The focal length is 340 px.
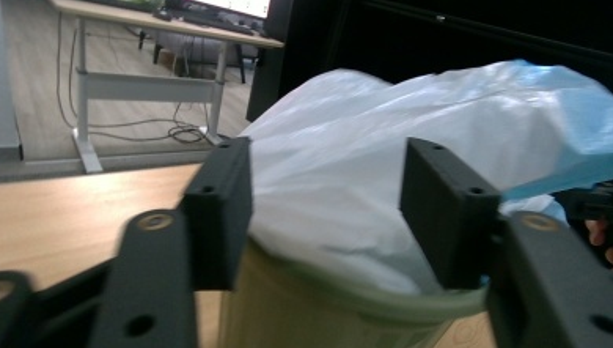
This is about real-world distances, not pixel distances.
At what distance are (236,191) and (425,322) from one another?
0.14 m

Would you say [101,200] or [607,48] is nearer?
[101,200]

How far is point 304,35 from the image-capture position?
1.72 metres

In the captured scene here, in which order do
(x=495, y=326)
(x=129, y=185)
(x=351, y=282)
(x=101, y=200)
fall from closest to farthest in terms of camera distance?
(x=495, y=326)
(x=351, y=282)
(x=101, y=200)
(x=129, y=185)

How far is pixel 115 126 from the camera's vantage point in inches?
82.04

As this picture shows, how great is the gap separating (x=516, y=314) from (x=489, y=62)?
1.31 metres

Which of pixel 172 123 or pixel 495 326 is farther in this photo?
pixel 172 123

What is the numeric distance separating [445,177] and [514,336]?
0.04 metres

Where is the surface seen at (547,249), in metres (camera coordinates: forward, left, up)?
(0.063, -0.045, -0.014)

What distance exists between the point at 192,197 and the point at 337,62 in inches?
65.61

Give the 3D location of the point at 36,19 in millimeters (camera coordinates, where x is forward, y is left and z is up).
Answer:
(3864, 3066, 1753)

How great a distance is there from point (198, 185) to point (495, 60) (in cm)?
130.9

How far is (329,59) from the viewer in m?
1.67

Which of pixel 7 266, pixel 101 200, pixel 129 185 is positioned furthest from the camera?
pixel 129 185

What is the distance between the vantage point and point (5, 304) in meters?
0.05

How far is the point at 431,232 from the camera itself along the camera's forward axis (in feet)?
0.30

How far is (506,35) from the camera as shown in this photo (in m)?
1.08

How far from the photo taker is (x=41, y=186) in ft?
1.56

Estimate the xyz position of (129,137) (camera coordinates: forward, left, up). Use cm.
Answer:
(200.9, 104.4, 21.4)

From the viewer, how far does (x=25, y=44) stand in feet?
9.77

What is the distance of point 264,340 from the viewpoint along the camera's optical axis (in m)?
0.21

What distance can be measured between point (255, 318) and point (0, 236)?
1.161 ft
